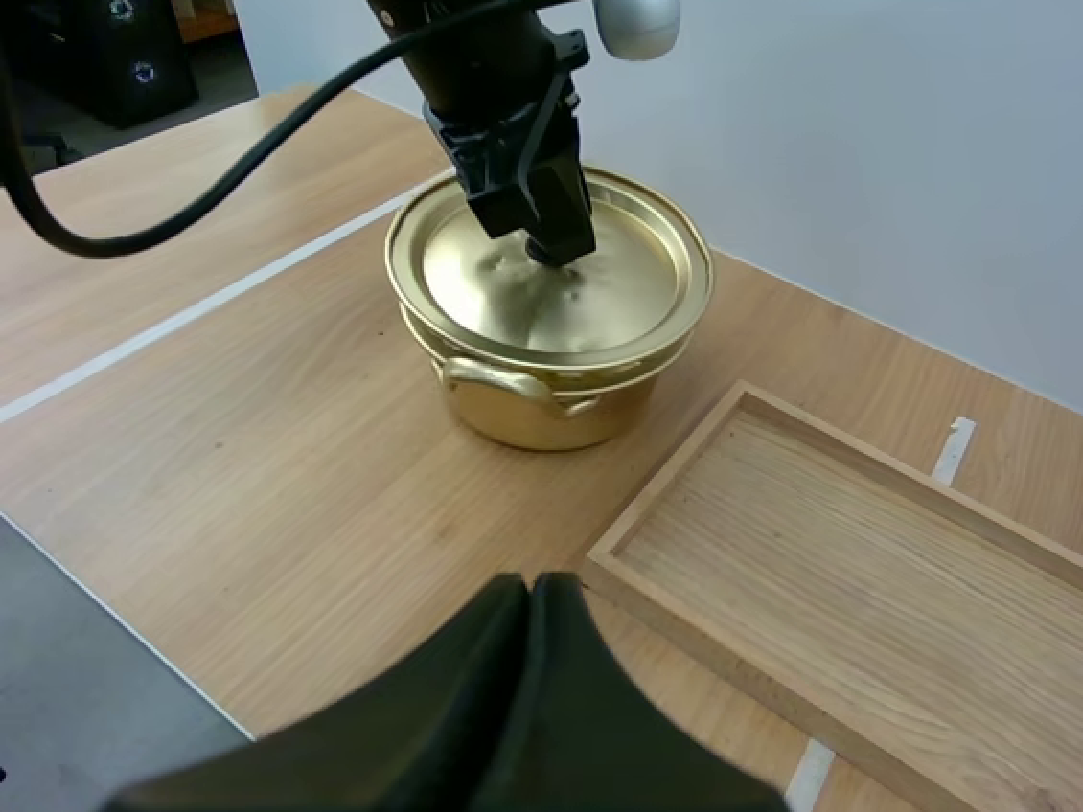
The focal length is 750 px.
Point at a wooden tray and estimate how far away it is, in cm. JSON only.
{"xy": [993, 675], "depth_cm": 34.5}
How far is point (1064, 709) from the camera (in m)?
0.34
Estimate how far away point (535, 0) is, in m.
0.26
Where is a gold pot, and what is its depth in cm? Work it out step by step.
Position in the image: (547, 357)
Opposite edges: (406, 318), (706, 302)
Size in the image = √((706 − 406)² + (318 − 302)²) = 300 px
Physical size ≈ 15.2 cm
Depth = focal length × physical size ÷ size in the image = 750 × 15.2 ÷ 300 = 38.0 cm
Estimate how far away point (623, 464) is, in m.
0.42
